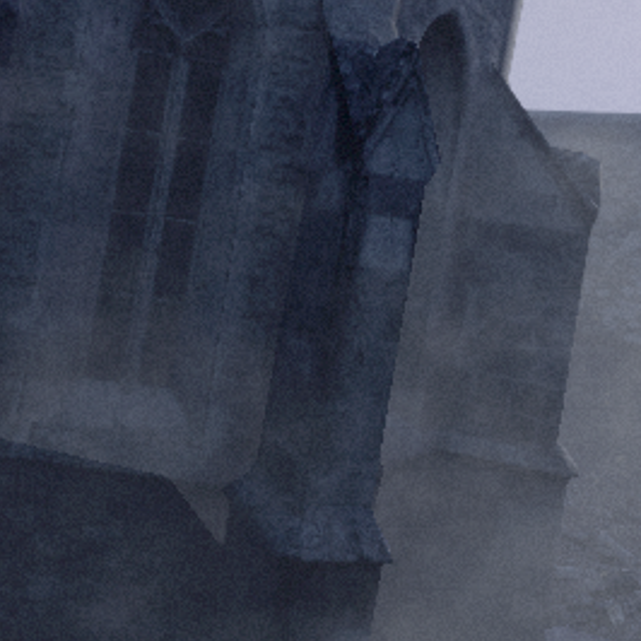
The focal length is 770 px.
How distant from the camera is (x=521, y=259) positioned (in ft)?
25.5

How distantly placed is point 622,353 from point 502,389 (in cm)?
987

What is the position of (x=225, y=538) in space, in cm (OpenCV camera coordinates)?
(-69, 152, 591)

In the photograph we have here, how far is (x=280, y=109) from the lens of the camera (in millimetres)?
5606

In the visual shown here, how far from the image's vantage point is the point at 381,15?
5.71 m

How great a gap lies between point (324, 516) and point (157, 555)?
1.48 meters

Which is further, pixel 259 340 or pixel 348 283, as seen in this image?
pixel 259 340

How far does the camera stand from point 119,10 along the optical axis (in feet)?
18.7

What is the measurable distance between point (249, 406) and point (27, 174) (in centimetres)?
238

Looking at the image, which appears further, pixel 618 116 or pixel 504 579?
pixel 618 116

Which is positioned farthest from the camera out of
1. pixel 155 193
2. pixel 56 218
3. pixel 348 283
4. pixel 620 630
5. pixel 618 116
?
pixel 618 116

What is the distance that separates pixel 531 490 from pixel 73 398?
14.6 ft

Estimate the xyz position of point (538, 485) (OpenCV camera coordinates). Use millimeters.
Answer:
(2133, 1540, 7843)

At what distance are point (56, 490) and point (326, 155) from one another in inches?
121

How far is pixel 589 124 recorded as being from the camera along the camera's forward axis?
23102 millimetres

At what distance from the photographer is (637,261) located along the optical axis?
1799cm

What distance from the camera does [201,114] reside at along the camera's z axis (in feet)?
20.0

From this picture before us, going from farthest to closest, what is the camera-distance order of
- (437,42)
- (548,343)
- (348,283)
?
(548,343), (437,42), (348,283)

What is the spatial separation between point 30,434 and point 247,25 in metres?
3.48

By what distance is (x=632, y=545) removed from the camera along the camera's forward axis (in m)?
11.8

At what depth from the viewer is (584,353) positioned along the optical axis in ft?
56.3

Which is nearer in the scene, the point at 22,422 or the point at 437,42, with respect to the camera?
the point at 22,422

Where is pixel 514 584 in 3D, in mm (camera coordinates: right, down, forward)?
(1896, 2488, 7986)
